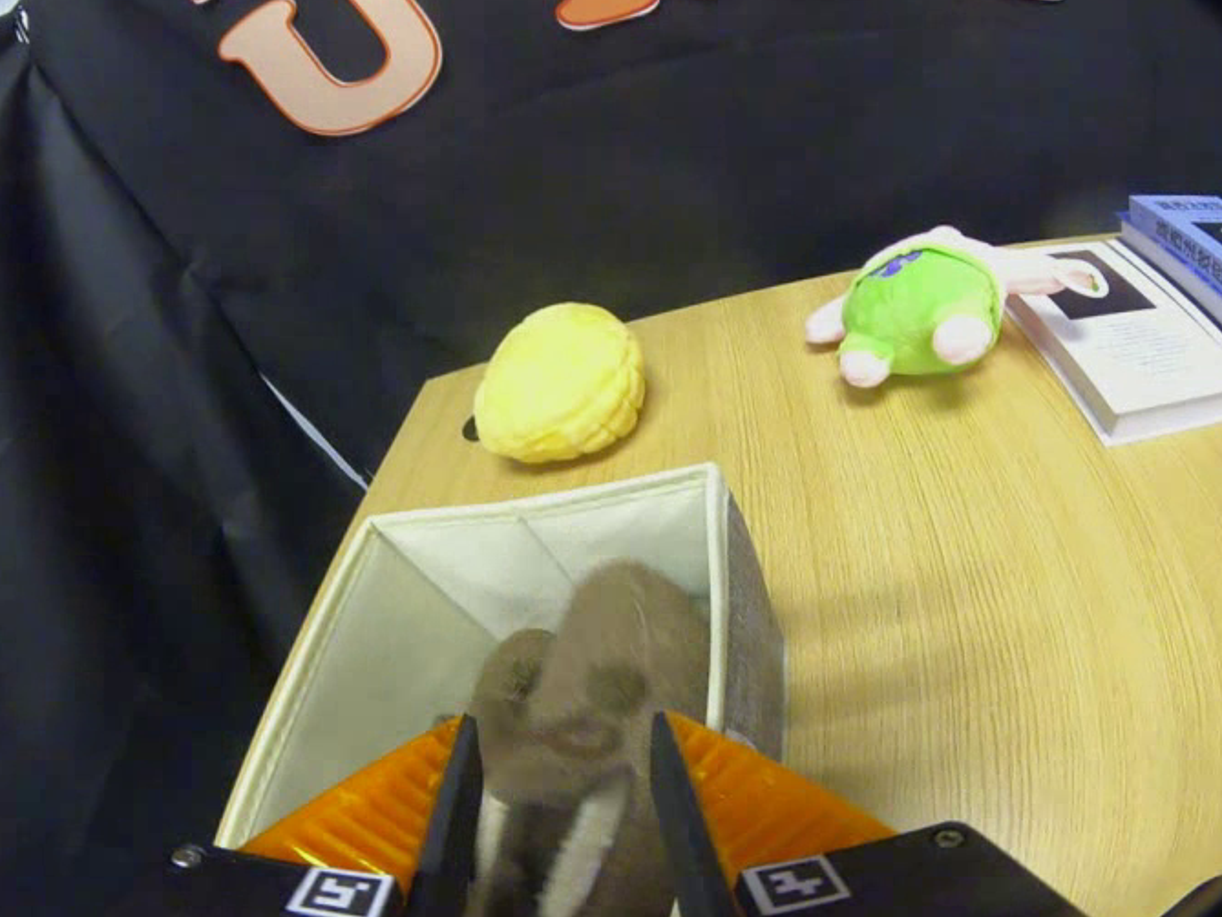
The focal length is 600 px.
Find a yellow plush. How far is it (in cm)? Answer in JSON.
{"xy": [561, 382], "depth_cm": 47.2}
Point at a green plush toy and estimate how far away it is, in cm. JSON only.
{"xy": [923, 309], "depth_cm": 34.1}
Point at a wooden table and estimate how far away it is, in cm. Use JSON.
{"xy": [1018, 618], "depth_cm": 26.1}
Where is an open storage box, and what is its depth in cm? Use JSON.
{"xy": [397, 600], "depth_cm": 30.9}
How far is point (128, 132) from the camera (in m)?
0.603
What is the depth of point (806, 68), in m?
0.454
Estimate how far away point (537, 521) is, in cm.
27.5
